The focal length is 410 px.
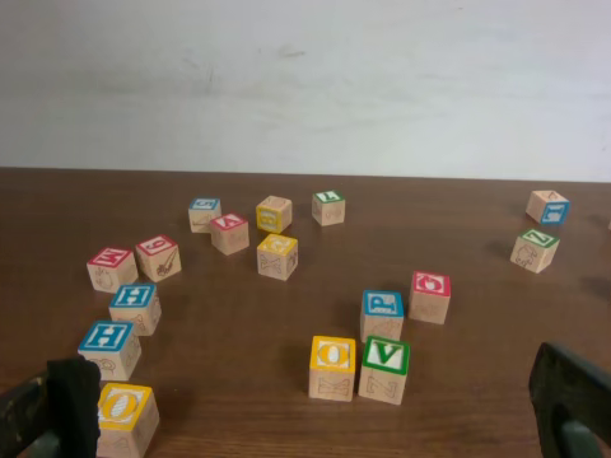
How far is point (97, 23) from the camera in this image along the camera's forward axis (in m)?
0.533

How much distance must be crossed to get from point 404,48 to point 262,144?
23.0cm

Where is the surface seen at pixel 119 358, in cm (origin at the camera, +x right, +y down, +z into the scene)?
(-12.8, 8.8, 28.0)

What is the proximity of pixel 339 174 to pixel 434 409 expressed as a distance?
1.319 feet

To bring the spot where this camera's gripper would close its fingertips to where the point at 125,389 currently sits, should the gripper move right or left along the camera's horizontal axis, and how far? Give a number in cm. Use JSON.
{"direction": "left", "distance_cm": 10.9}

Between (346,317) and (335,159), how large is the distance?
1.025ft

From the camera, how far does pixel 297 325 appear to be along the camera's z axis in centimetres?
34.7

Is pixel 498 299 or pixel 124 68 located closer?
pixel 498 299

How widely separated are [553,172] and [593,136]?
68 millimetres

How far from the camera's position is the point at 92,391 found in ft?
0.299

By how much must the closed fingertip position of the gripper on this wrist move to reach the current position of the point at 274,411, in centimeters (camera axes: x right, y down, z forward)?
(-1.9, 8.8, 18.1)

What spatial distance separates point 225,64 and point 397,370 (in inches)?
17.85

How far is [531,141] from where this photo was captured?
0.587 meters

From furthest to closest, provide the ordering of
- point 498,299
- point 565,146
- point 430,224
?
point 565,146, point 430,224, point 498,299

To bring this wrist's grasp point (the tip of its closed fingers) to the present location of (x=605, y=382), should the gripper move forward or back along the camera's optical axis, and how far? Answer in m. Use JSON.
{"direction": "back", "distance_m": 0.021}

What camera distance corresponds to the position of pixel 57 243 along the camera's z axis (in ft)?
1.479

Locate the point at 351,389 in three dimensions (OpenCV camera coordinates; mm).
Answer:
(31, 108, 276)

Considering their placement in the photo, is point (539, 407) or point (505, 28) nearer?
point (539, 407)

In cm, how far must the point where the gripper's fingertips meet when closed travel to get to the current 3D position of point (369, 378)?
19.6

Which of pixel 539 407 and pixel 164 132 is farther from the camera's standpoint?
pixel 164 132

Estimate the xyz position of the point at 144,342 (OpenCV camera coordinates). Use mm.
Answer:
(-128, 91, 327)

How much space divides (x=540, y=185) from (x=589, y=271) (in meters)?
0.219

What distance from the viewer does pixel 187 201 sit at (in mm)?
545

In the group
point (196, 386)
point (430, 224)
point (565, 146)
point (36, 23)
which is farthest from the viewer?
point (565, 146)

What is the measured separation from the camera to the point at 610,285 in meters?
0.400

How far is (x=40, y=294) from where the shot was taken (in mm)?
375

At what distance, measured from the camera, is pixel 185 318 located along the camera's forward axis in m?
0.351
